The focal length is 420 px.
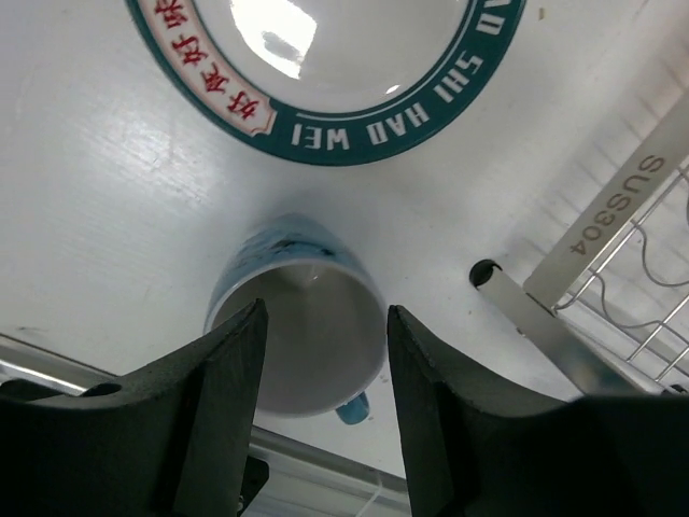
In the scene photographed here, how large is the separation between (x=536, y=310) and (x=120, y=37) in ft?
0.890

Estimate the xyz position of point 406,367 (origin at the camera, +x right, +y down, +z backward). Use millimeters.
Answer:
(17, 28, -110)

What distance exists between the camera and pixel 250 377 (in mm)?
124

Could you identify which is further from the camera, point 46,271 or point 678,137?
point 46,271

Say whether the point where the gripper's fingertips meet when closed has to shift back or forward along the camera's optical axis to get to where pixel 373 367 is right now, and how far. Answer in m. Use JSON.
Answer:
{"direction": "forward", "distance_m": 0.047}

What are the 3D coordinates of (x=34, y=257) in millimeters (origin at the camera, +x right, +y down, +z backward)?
(-184, -2, -249)

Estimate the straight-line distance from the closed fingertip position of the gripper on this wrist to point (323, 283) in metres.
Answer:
0.113

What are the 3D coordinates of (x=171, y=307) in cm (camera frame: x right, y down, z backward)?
(-11.3, 3.0, -27.7)

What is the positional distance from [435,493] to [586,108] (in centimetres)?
28.0

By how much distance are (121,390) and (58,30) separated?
217mm

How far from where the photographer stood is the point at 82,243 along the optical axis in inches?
9.86

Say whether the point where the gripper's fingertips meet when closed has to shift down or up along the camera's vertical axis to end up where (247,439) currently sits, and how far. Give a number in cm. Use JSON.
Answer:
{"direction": "down", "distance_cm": 3.4}

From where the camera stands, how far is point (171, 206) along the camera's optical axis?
0.824ft

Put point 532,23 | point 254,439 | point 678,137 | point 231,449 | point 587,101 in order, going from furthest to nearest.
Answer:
point 254,439 → point 587,101 → point 532,23 → point 678,137 → point 231,449

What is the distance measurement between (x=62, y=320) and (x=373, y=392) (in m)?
0.225

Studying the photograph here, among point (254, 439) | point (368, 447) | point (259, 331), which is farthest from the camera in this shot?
point (368, 447)

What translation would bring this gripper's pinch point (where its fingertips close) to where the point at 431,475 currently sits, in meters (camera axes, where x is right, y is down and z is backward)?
(0.022, 0.022, 0.071)

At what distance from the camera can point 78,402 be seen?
63mm

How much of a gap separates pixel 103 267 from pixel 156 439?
0.229 m

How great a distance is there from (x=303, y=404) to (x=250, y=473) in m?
0.176

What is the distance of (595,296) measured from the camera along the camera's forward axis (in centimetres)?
33.6

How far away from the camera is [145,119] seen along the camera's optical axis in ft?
0.754

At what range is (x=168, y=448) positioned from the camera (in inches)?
2.72

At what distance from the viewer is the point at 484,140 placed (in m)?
0.269

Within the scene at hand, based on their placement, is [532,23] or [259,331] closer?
[259,331]

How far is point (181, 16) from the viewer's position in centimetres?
20.5
